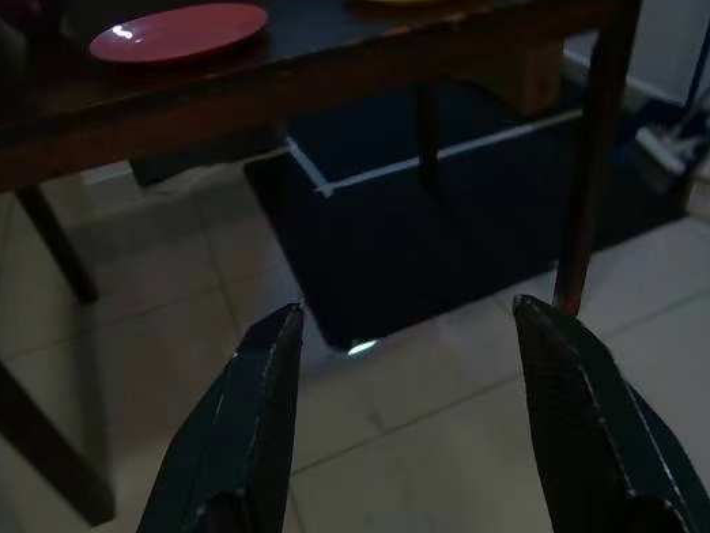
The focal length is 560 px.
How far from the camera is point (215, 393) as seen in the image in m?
0.08

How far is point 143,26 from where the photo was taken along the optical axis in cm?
71.7

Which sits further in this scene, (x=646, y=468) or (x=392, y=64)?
(x=392, y=64)

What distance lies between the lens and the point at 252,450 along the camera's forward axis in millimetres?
71

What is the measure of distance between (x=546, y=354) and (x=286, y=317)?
4.6 cm

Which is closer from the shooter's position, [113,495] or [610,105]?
[610,105]

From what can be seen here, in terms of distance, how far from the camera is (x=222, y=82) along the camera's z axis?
1.903 feet

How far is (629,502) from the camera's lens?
0.217 ft

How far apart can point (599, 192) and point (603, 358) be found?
0.93 metres

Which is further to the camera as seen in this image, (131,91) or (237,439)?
(131,91)

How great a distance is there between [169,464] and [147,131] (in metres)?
0.57

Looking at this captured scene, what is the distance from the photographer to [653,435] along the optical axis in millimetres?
72

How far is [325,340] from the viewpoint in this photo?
1174 millimetres

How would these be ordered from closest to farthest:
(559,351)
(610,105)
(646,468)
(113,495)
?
(646,468)
(559,351)
(610,105)
(113,495)

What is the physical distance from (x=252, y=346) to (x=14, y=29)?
963 millimetres

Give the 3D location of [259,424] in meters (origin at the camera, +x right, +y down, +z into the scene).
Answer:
(-0.013, 0.021, 0.075)

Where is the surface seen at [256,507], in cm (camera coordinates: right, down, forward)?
(-1.2, 3.0, 7.0)

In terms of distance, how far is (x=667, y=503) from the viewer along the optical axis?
2.51 inches

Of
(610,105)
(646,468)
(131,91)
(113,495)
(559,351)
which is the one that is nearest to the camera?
(646,468)

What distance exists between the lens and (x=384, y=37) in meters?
0.61

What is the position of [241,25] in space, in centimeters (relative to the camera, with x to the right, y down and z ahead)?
(-13.9, -29.5, 67.0)

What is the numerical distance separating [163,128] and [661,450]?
1.965 ft

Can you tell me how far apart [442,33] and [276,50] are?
0.641 feet
